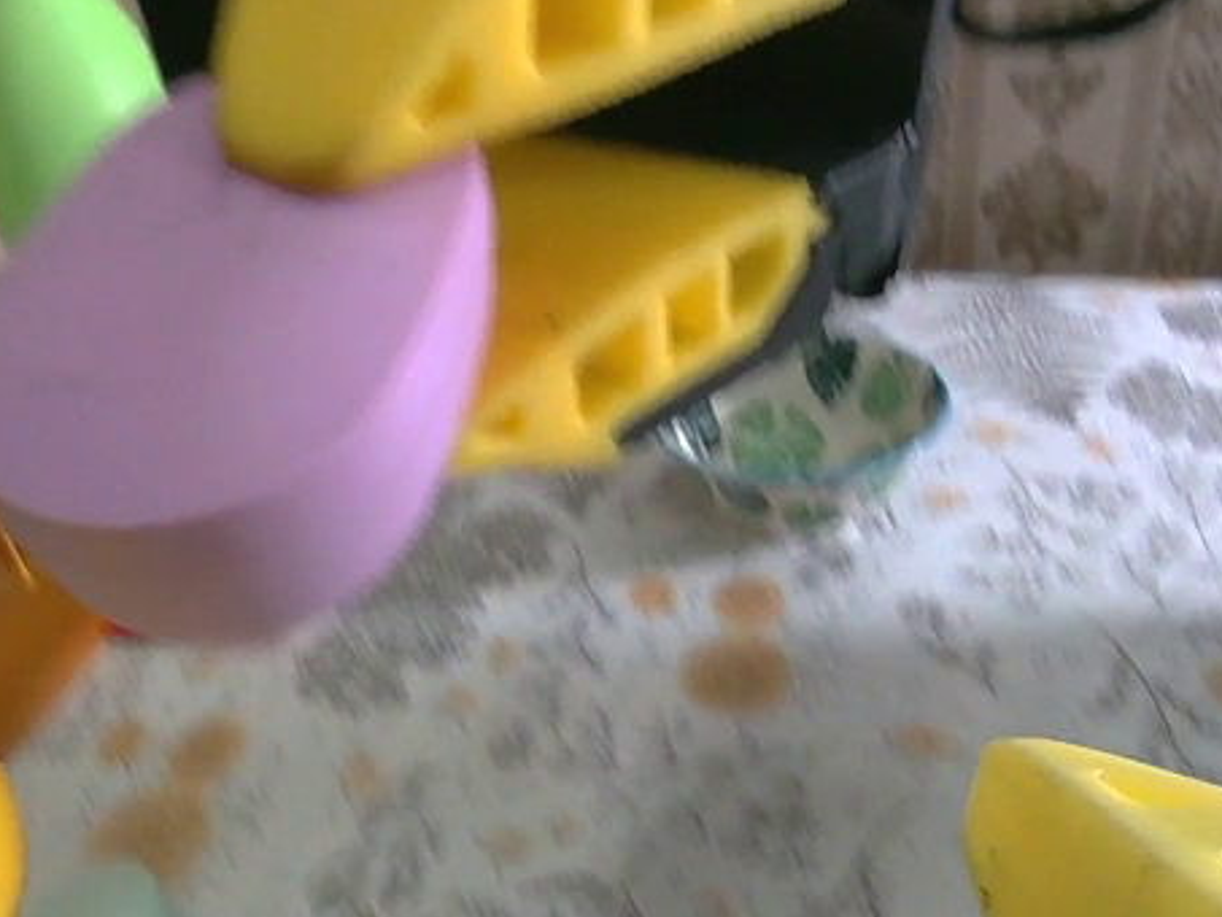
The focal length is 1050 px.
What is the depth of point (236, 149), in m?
0.09
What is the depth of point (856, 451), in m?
0.47
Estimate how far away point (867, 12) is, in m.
0.13
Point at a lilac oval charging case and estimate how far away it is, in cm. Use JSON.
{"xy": [206, 387], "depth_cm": 7.9}
